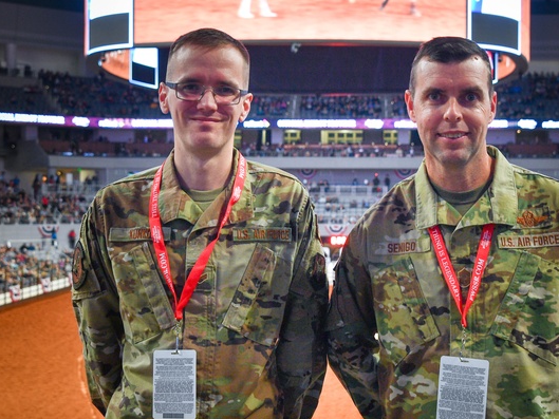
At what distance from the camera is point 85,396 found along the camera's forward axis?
1613 centimetres

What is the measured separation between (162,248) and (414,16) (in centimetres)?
1833

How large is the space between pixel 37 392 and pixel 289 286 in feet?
47.0

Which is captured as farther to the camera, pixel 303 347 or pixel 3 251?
pixel 3 251

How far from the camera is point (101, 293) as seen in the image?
3763 millimetres

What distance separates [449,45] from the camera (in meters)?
3.45

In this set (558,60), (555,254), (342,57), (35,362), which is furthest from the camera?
(558,60)

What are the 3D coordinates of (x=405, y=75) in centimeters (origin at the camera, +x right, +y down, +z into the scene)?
(433, -462, 2524)

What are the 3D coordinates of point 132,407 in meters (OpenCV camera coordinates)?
(-0.66, 0.90, 3.45)

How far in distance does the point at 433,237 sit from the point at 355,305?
526mm

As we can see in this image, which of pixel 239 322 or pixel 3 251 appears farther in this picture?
pixel 3 251

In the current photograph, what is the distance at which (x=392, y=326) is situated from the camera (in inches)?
135

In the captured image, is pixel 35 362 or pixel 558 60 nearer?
pixel 35 362

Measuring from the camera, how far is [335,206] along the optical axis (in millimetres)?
47988

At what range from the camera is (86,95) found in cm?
5859

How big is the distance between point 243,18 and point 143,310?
18.3m

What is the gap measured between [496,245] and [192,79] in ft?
5.42

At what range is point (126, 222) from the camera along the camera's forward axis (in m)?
3.76

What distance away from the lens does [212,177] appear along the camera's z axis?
3.74 metres

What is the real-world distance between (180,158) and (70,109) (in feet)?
182

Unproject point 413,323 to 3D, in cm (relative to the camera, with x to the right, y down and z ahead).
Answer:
(62, 53, 340)

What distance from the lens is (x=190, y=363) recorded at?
343cm

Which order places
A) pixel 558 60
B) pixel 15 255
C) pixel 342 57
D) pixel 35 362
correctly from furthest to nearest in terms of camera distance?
pixel 558 60 > pixel 15 255 > pixel 342 57 > pixel 35 362
